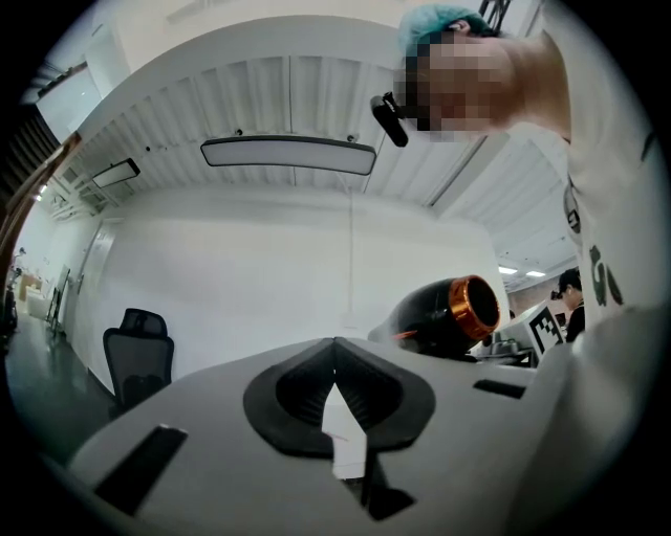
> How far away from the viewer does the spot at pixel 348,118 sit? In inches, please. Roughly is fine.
34 inches
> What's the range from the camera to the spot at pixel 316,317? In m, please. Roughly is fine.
1.05 meters
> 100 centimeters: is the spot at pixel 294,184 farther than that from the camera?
yes
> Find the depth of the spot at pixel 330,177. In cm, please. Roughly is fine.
137 centimeters
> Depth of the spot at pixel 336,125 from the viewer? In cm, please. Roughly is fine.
92 centimeters
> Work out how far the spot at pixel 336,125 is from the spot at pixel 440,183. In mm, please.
1125 millimeters
